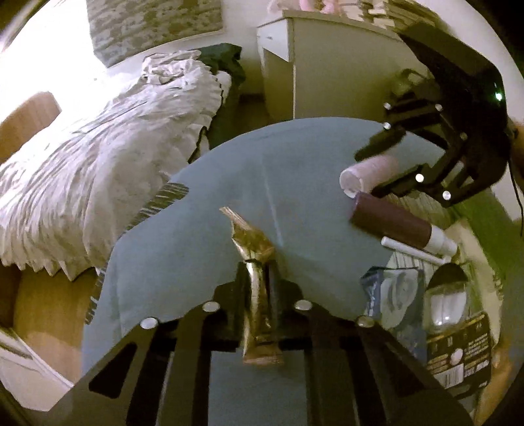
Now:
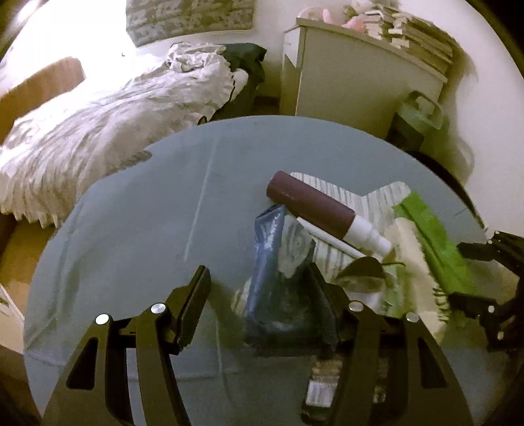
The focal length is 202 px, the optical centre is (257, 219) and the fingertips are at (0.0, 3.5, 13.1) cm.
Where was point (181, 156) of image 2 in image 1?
[229, 187]
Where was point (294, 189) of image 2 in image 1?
[380, 213]
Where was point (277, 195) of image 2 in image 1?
[365, 220]
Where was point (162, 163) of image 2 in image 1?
[208, 199]
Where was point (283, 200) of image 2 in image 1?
[371, 225]
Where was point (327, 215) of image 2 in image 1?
[412, 232]
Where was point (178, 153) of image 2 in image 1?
[222, 183]
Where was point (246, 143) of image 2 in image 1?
[293, 158]
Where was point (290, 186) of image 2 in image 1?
[376, 211]
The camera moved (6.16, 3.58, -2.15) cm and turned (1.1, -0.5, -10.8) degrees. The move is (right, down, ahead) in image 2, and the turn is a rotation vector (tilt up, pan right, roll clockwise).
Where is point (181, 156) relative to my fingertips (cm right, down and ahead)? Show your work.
Match in image 1: (229, 187)
Lens distortion: too large to triangulate
Depth ≈ 19.4 cm
Right of the camera ≈ -7.9 cm
Down from the camera ≈ -6.5 cm
From the fingertips = (right, down, depth) - fingertips = (-7.9, -6.5, 19.4) - (0.0, 3.5, 13.1) = (-7.9, -10.0, 6.3) cm
Between the fingers? no
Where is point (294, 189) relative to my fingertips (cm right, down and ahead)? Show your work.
Match in image 1: (380, 213)
Lens distortion: too large to triangulate
Depth ≈ 14.7 cm
Right of the camera = (x - centre x) * depth / focal length = (294 - 257) * 14.7 / 202 = 2.7 cm
Down from the camera = (y - centre y) * depth / focal length = (189 - 219) * 14.7 / 202 = -2.2 cm
From the fingertips = (right, down, depth) - fingertips = (2.7, -2.2, 14.7) - (0.0, 3.5, 13.1) = (2.7, -5.7, 1.6) cm
Between the fingers? no
